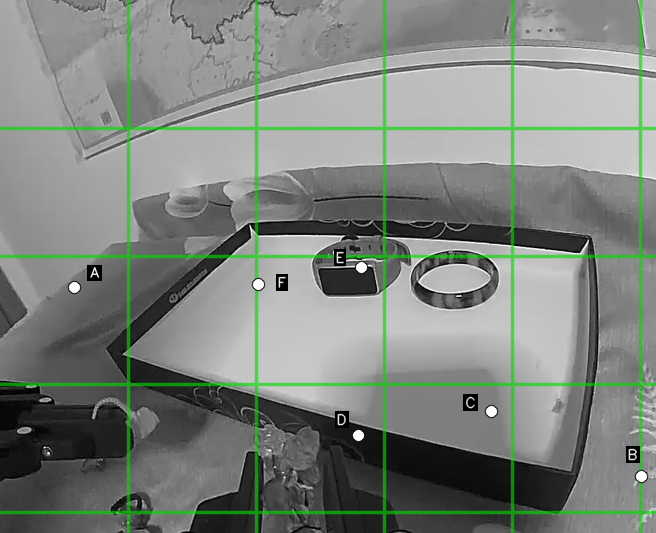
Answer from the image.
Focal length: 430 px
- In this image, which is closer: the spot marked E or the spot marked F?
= spot marked E
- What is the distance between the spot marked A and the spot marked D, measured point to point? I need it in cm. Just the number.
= 47.0
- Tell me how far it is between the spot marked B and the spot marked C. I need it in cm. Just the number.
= 8.4
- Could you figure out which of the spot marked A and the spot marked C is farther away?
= spot marked A
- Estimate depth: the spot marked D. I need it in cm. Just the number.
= 17.0
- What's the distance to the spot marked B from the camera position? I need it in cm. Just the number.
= 13.5
